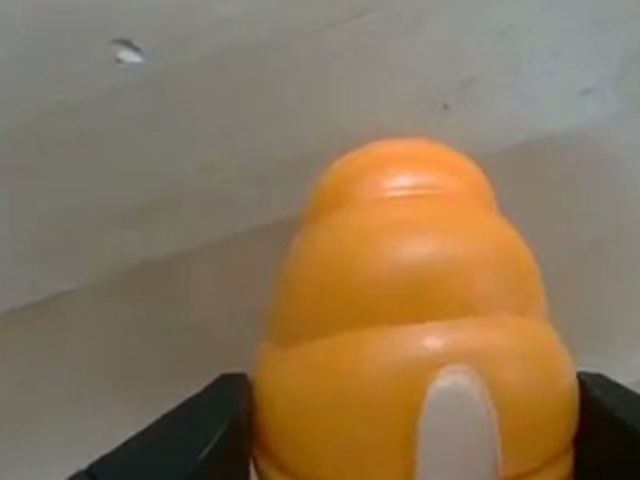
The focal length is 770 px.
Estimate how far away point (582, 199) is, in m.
0.117
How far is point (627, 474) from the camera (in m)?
0.088
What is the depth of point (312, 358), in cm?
9.2
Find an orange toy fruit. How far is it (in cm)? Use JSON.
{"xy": [414, 370], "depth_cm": 8.7}
